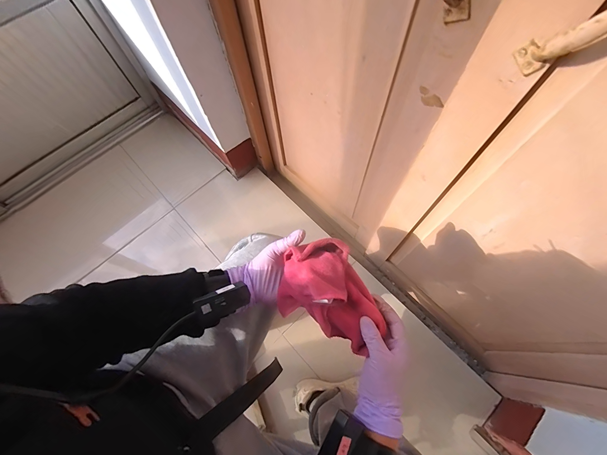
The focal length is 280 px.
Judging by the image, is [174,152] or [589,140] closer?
[589,140]

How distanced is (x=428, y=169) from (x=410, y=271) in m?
0.423

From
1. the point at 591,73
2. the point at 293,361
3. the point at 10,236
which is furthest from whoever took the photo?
the point at 10,236

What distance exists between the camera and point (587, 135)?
10.92 inches

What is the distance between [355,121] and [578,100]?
1.167 feet

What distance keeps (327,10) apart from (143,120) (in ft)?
3.520

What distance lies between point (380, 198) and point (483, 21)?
438 mm

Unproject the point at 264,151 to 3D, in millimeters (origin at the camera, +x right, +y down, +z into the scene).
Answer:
(-138, -272, 1011)

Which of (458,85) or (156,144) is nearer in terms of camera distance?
(458,85)

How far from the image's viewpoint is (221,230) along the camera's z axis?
3.328ft

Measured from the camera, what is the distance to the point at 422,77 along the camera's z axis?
1.287ft

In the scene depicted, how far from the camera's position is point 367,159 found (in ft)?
2.032

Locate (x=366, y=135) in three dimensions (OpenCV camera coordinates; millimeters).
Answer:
(128, -185, 571)

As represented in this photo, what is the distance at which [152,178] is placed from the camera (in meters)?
1.369

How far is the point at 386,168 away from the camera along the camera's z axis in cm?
60.9

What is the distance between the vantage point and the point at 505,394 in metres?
0.750

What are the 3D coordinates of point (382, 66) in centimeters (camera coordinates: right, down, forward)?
(12.1, -24.8, 43.3)

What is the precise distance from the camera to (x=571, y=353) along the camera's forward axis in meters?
0.519

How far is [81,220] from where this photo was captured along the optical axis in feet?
4.379

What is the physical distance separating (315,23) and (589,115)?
0.404 meters

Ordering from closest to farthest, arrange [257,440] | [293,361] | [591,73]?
1. [591,73]
2. [257,440]
3. [293,361]

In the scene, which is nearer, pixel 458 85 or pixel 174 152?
pixel 458 85

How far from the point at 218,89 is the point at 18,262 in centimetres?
121.5
